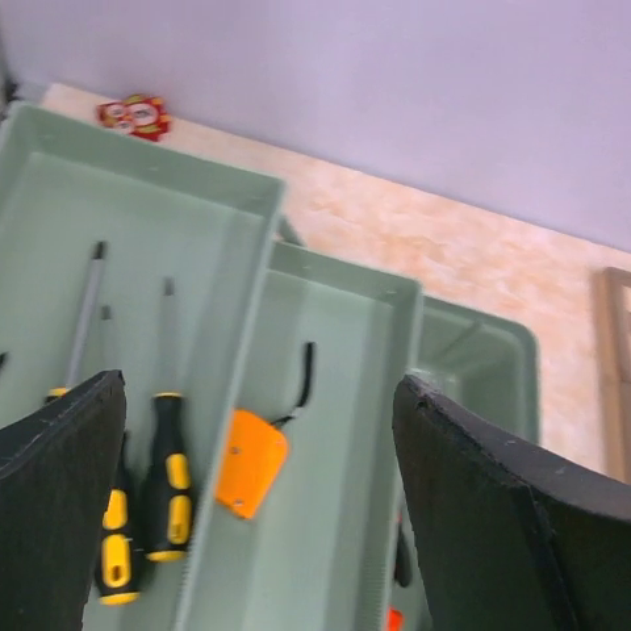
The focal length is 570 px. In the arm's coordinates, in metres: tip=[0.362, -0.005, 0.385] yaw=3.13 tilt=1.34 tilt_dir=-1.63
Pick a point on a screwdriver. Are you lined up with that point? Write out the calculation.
Screwdriver: pixel (164, 492)
Where the gripper would land if it went straight down: (190, 488)
Error right in the image ≈ -0.013 m
Error up in the image ≈ -0.002 m
Image right, in the arm's axes = (cos(yaw), sin(yaw)) = (cos(3.13), sin(3.13)) = (-1.000, 0.012)
Image up, in the arm's axes = (-sin(yaw), cos(yaw)) = (-0.012, -1.000)
Move = error right * image right + error up * image up = -0.013 * (-1.000, 0.012) + (-0.002) * (-0.012, -1.000) = (0.013, 0.002) m
Goal = tip + move = (0.362, -0.005) + (0.013, 0.002) = (0.375, -0.003) m
Length of the move = sqrt(0.013^2 + 0.002^2) = 0.013 m
Lined up (within 0.02 m)? 0.013 < 0.02, so yes
